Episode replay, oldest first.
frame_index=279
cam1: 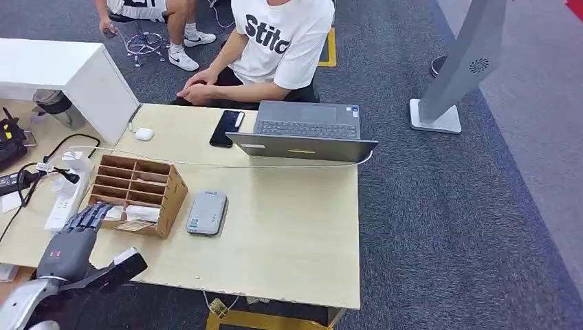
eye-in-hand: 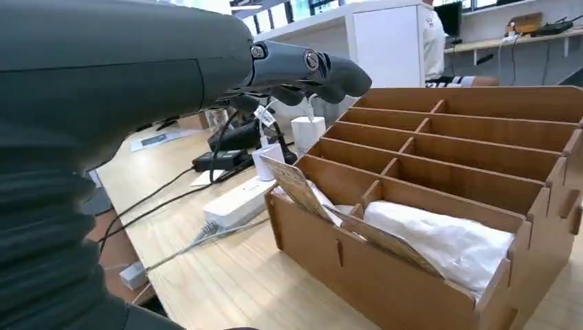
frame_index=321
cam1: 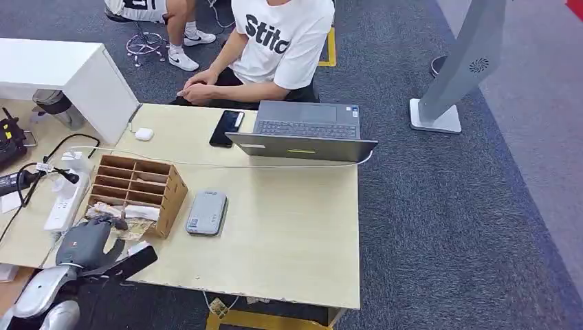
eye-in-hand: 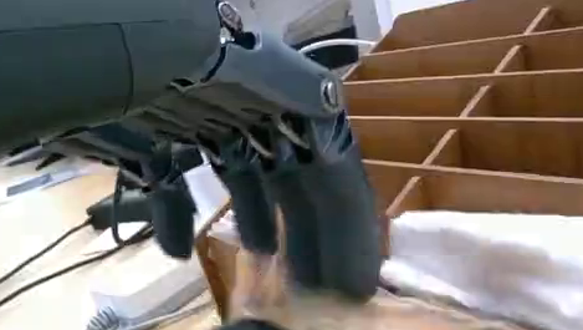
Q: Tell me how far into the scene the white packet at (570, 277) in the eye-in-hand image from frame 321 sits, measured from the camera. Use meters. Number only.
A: 0.120
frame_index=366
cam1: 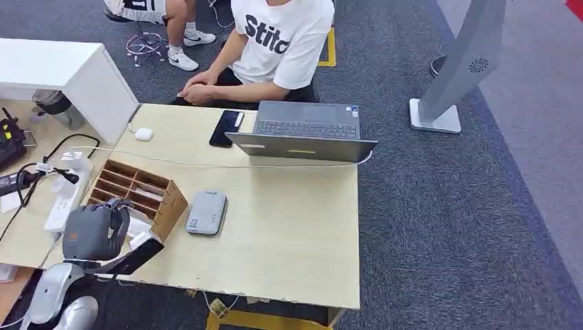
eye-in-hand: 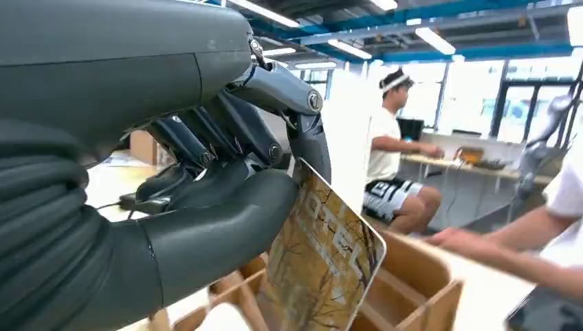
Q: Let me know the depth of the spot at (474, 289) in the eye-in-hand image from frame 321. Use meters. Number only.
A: 0.135
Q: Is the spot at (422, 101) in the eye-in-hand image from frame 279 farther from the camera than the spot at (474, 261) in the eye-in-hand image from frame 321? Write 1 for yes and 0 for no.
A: 1
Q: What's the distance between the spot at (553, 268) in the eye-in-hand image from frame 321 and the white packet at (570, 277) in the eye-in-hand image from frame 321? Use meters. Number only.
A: 0.004
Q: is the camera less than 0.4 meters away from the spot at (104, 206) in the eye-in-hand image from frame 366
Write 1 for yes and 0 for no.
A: 0
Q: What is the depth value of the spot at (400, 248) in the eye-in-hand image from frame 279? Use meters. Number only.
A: 0.164
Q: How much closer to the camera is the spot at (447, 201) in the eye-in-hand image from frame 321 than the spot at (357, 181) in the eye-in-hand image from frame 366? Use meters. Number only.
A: 0.436
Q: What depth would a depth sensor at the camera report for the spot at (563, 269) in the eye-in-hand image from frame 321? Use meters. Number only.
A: 0.121
